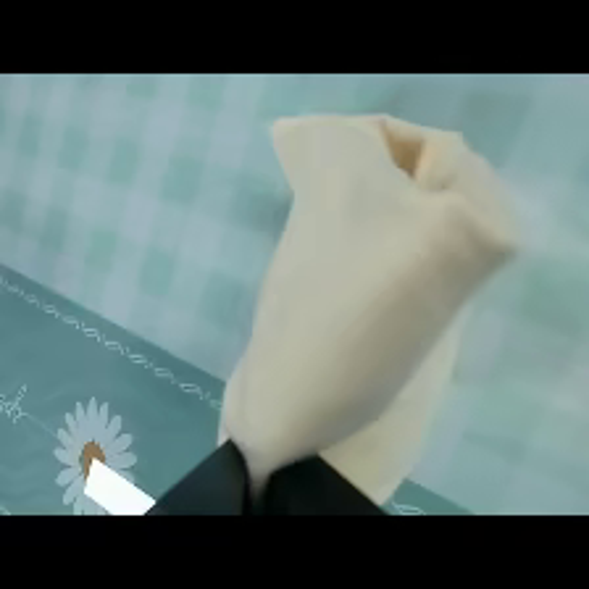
1. the camera and pixel (535,224) less than 20 centimeters apart? Return a boolean.
False
2. Between pixel (561,427) and pixel (535,224), what's the distance? (in centimetres) Digits only.
11.6
3. Quick one: depth of pixel (48,117)? (in centimetres) Digits only.
64.4
4. what depth is pixel (264,190) at
(in centimetres) Digits only.
46.7
5. Range to pixel (358,498)? (in centimetres) Digits only.
14.1
